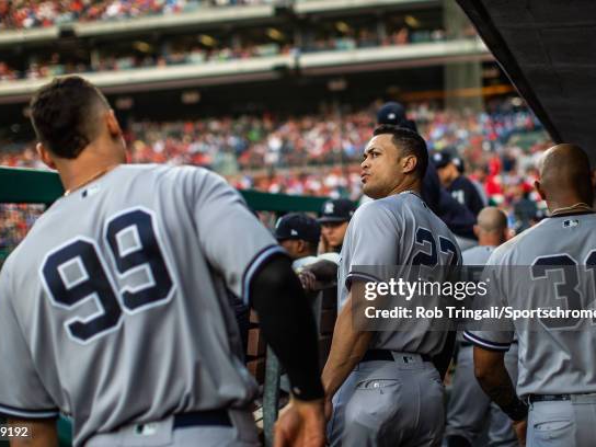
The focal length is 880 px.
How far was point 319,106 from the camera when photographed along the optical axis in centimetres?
4942

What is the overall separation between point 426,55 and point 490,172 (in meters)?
24.1

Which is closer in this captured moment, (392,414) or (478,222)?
(392,414)

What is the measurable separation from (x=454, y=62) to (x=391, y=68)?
390 cm

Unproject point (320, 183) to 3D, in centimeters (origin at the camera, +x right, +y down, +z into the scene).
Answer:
(83, -147, 3248)

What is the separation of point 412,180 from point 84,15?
5014 cm

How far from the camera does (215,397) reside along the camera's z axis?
2.20 meters

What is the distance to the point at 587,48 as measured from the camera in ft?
15.8

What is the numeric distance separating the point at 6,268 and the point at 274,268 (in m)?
0.75

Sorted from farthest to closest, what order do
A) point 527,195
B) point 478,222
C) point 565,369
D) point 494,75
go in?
point 494,75 > point 527,195 > point 478,222 > point 565,369

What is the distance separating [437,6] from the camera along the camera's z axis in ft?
155

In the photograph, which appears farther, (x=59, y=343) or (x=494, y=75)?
(x=494, y=75)

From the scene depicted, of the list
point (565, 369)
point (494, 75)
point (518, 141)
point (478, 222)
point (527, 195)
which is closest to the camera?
point (565, 369)

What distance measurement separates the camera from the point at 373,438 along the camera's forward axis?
3586 mm

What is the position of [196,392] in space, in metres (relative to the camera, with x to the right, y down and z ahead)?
(-0.25, 0.42, 2.18)

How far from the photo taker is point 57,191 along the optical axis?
435 centimetres

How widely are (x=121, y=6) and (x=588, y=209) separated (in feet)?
167

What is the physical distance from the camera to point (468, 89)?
143 ft

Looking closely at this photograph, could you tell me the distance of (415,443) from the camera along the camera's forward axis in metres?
3.72

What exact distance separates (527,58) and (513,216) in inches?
297

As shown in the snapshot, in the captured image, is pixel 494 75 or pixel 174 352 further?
pixel 494 75

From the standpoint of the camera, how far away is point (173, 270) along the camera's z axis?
2.19 metres

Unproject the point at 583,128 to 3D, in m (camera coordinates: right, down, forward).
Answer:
(2.32, -0.77, 7.20)
